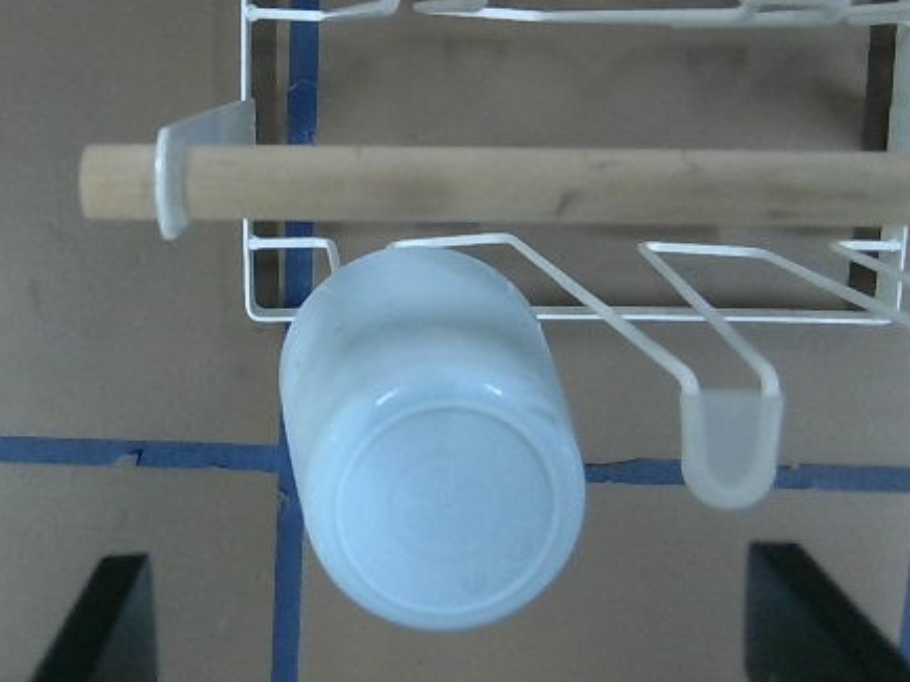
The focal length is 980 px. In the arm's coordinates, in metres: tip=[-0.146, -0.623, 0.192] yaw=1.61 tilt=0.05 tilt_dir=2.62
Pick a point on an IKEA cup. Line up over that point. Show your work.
IKEA cup: pixel (428, 483)
Where the gripper would land: (428, 501)
Gap right in the picture ≈ 0.000 m
Gap up in the picture ≈ 0.004 m
Picture right, in the arm's axes = (cos(yaw), sin(yaw)) = (cos(1.61), sin(1.61)) = (-0.039, 0.999)
Picture up, in the arm's axes = (-sin(yaw), cos(yaw)) = (-0.999, -0.039)
Move = gap right · picture right + gap up · picture up = 0.000 · (-0.039, 0.999) + 0.004 · (-0.999, -0.039) = (-0.004, 0.000) m
New position = tip + move = (-0.146, -0.623) + (-0.004, 0.000) = (-0.150, -0.623) m
Distance to move = √((-0.004)² + 0.000²) = 0.004 m
Lined up before moving (within 0.02 m)? 0.004 < 0.02, so yes
